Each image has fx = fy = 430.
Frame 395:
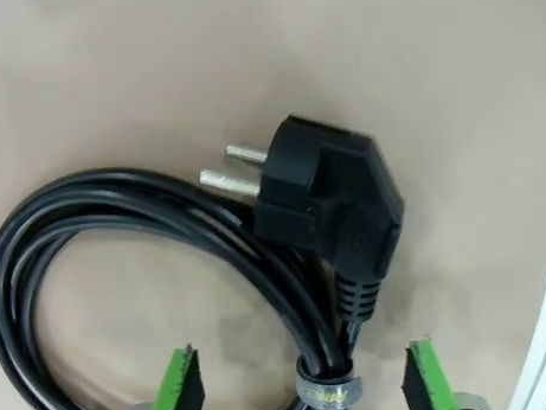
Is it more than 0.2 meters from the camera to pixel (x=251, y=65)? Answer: no
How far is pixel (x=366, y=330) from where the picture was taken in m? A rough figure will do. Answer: 0.15 meters
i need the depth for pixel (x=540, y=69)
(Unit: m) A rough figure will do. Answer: 0.12 meters
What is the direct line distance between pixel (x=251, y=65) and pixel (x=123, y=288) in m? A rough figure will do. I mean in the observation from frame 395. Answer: 0.09 meters
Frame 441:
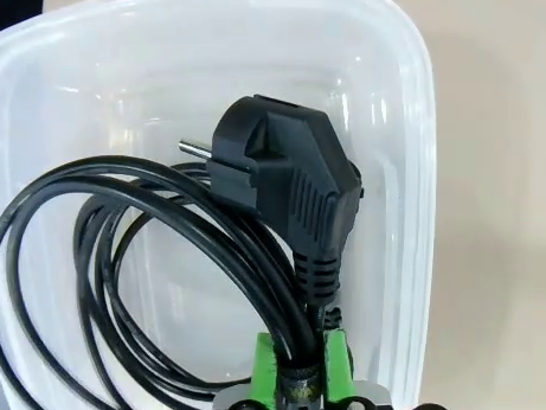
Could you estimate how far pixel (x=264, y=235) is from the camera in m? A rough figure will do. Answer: 0.13 meters
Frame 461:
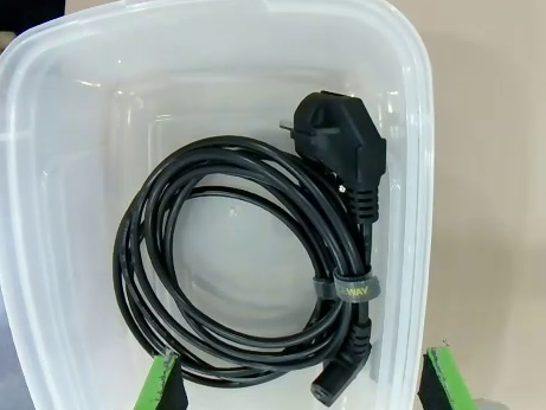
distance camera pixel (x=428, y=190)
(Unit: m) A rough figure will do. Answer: 0.16 meters
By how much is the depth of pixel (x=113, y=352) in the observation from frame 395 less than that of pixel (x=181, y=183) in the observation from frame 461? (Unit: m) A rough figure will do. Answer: 0.10 meters
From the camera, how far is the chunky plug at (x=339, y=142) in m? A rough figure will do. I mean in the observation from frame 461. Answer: 0.20 meters
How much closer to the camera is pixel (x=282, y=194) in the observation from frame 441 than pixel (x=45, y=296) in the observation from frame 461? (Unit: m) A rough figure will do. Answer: 0.11 meters
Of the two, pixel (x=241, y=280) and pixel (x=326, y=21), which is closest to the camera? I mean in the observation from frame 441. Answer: pixel (x=241, y=280)
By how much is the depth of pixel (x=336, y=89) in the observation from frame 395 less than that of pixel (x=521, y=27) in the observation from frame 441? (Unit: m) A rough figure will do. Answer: 0.10 meters
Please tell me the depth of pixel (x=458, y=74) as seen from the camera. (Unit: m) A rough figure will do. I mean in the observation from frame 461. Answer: 0.25 meters
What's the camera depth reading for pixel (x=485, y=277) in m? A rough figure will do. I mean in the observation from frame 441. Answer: 0.26 meters
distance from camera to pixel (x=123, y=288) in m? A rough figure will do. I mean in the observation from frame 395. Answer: 0.16 meters
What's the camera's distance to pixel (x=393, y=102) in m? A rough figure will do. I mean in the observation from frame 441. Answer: 0.14 meters
